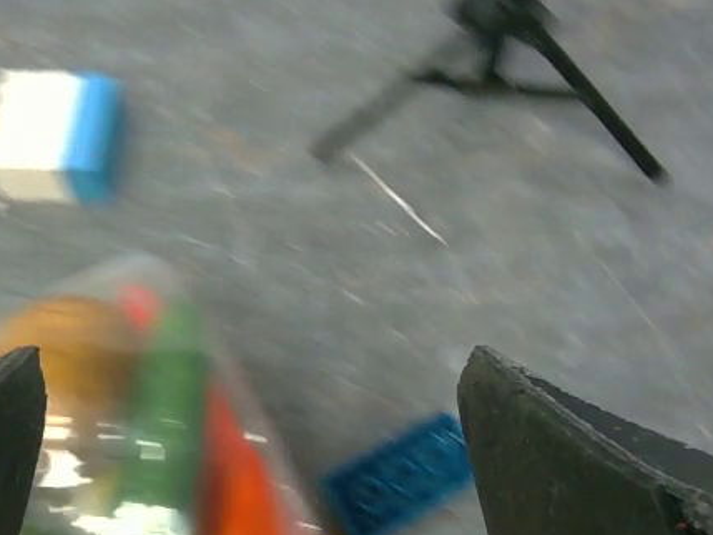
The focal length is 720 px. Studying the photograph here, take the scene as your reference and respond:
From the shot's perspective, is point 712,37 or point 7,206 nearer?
point 7,206

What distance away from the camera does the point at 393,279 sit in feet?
1.215

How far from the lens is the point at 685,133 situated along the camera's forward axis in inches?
17.04

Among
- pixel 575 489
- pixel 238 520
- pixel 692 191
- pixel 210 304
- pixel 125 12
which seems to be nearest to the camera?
pixel 575 489

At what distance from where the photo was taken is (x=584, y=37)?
0.464m

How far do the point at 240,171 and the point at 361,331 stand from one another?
114 millimetres

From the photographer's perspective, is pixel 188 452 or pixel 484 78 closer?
pixel 188 452

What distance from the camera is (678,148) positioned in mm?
427

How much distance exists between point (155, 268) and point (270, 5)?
0.200 m

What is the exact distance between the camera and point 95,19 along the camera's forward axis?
0.441 meters

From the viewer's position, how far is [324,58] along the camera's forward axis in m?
0.439

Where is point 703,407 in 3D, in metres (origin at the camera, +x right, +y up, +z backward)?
(0.158, -0.065, -0.353)

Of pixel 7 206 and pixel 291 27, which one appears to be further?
pixel 291 27

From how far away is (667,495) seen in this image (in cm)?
8.1

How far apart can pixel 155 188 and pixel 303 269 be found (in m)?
0.095

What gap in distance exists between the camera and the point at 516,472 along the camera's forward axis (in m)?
0.121

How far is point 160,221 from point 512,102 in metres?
0.215

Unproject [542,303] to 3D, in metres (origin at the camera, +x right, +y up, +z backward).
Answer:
(0.090, -0.018, -0.371)

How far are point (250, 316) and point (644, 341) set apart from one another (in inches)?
7.52

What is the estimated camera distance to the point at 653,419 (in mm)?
348

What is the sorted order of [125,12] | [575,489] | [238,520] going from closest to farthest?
[575,489] < [238,520] < [125,12]

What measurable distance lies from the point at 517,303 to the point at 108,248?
0.210 metres

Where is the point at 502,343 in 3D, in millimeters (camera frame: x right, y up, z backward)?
(69, -37, -359)
